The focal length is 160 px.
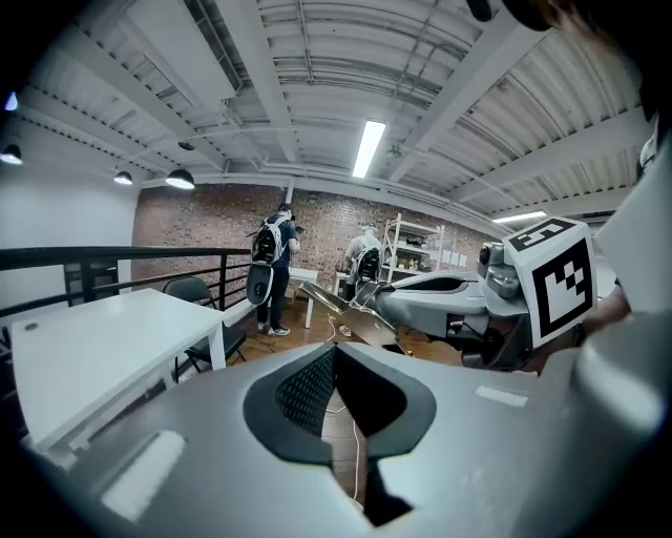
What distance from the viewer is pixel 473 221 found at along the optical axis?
3238mm

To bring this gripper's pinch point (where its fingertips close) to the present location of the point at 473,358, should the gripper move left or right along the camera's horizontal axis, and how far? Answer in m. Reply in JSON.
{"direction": "right", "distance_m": 0.116}

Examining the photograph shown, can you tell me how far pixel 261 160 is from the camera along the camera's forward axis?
255.9cm

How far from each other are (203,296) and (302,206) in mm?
2668

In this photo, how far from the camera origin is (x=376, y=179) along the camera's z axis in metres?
2.59

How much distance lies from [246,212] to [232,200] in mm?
508

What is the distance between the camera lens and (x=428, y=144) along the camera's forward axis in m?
1.48

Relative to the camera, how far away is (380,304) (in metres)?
0.15

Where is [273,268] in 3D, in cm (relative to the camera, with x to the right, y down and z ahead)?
(-68.8, 2.6, 168.5)

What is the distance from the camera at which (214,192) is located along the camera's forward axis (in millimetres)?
3090

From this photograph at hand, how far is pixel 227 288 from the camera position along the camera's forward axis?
3076 millimetres

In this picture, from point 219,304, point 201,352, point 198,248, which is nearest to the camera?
point 201,352

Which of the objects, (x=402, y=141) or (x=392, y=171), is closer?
(x=402, y=141)

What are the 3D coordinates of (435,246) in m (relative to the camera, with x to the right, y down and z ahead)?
(2.115, -0.420, 3.046)

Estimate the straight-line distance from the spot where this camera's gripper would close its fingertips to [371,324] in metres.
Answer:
0.05

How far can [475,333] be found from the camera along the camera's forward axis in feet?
0.31

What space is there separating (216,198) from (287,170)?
193.7 centimetres

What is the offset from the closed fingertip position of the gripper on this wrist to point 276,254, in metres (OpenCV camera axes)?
(-0.647, -0.176, 1.543)

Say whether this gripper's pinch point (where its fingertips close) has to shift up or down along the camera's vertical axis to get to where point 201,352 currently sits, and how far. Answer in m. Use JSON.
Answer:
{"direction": "down", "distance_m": 0.469}

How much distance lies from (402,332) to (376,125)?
111.06 inches

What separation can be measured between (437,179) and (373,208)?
4.894ft

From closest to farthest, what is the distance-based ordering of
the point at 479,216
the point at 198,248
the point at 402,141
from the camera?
the point at 198,248 → the point at 402,141 → the point at 479,216

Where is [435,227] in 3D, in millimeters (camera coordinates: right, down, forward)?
(2328, -906, 3313)

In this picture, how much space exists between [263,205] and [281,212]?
1777 mm

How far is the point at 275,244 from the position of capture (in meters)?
1.61

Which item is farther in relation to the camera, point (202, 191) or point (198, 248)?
point (202, 191)

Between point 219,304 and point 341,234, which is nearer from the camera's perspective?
point 219,304
